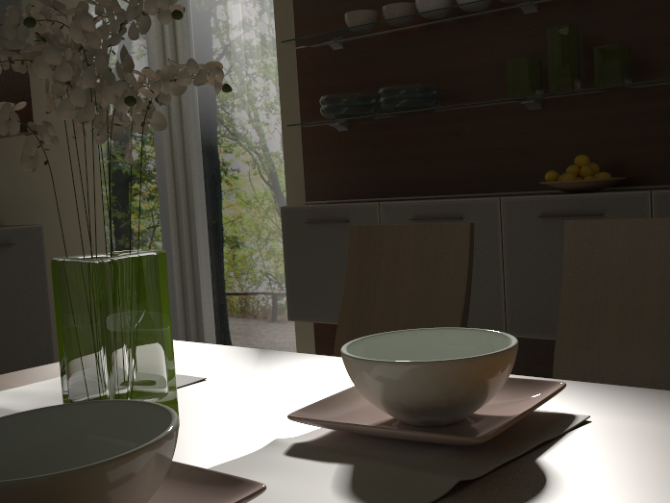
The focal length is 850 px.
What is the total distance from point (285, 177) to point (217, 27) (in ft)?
3.59

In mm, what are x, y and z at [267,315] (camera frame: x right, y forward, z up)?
(-395, 5052, -380)

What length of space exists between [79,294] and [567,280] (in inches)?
40.0

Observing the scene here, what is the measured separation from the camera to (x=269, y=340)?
506cm

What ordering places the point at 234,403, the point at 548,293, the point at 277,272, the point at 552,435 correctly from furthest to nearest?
the point at 277,272 > the point at 548,293 > the point at 234,403 > the point at 552,435

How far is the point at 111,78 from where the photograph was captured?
1101 millimetres

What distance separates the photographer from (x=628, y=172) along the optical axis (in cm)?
339

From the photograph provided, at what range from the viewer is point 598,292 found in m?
1.69

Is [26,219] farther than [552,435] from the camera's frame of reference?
Yes

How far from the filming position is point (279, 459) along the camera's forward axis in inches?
40.1

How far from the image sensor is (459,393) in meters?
1.02

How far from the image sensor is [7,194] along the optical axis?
4450 millimetres

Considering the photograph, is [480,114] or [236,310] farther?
[236,310]

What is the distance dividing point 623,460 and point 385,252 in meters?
1.15

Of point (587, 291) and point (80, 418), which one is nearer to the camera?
point (80, 418)

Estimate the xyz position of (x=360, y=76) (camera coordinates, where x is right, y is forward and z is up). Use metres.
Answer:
(0.13, 4.23, 0.87)

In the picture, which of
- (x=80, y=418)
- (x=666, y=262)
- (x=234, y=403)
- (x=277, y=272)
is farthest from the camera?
(x=277, y=272)

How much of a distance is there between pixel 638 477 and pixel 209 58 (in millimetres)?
4630

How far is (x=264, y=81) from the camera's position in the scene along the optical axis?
4.88 metres

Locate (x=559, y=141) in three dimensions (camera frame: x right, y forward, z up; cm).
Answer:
(95, 357, 46)

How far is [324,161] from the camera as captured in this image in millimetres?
4436

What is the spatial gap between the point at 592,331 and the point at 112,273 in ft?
3.24

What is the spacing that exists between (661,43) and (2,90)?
116 inches
